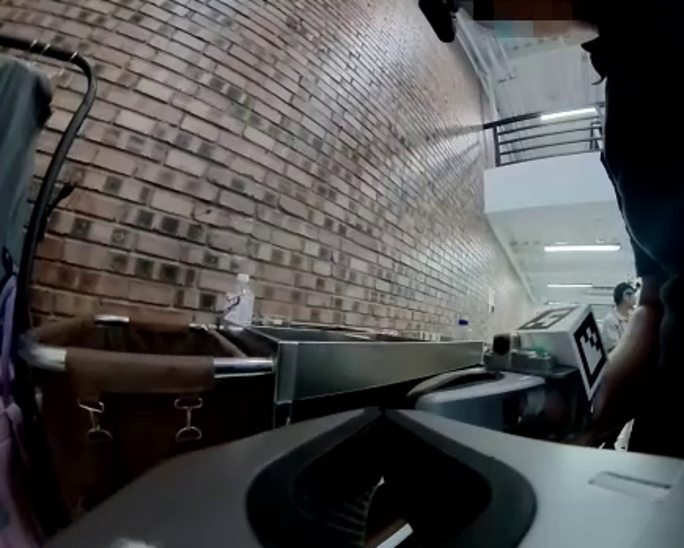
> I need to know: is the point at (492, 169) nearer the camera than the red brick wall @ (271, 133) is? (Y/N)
N
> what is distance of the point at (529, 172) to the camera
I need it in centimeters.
Around 214.8 cm
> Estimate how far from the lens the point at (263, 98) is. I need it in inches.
Around 30.3 in
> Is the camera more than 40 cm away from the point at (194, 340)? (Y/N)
Y
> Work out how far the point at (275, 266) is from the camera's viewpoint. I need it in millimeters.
Around 806 mm
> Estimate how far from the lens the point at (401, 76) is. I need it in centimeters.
Around 139.7 cm
